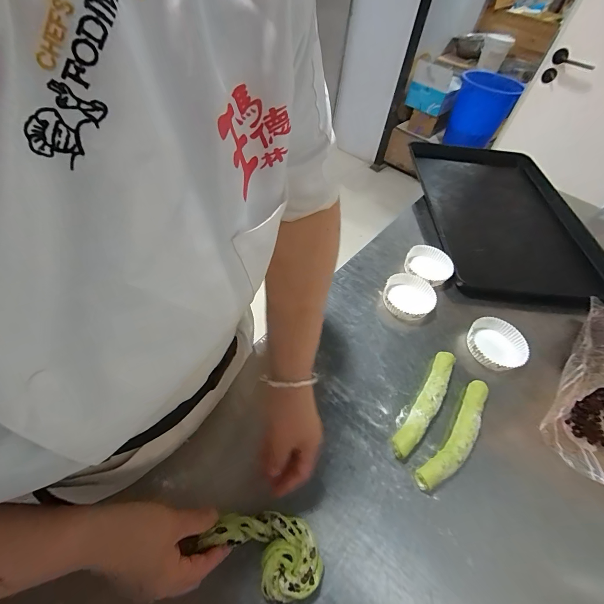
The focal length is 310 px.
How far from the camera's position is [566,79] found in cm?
132.6

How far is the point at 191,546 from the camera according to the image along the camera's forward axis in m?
0.32

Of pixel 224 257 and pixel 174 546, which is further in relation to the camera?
pixel 174 546

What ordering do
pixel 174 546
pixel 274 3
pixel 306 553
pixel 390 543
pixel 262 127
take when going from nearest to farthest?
pixel 274 3 < pixel 262 127 < pixel 174 546 < pixel 306 553 < pixel 390 543

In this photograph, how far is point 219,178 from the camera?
178 mm

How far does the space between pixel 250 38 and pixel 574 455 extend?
0.63m

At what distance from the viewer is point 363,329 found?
1.909ft

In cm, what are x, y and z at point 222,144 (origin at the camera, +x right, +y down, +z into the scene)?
(-4.4, -8.7, 17.2)

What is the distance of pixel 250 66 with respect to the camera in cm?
17.3

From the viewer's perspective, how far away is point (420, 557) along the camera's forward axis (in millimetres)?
383

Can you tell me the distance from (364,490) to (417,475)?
0.07m

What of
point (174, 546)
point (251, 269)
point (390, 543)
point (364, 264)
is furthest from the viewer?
point (364, 264)

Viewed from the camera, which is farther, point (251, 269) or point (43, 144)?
point (251, 269)

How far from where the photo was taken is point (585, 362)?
0.51 m

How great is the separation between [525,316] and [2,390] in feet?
2.73

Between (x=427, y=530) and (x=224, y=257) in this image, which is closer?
(x=224, y=257)

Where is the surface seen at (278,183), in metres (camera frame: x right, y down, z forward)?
(-0.016, -0.082, 0.214)

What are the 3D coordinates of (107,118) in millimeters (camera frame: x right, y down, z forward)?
(-83, -79, 132)

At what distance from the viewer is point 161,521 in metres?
0.29

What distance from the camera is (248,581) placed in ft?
1.15

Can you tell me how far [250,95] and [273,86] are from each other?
0.047 ft

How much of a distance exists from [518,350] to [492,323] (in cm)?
6.4

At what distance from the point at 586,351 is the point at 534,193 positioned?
64.1 cm
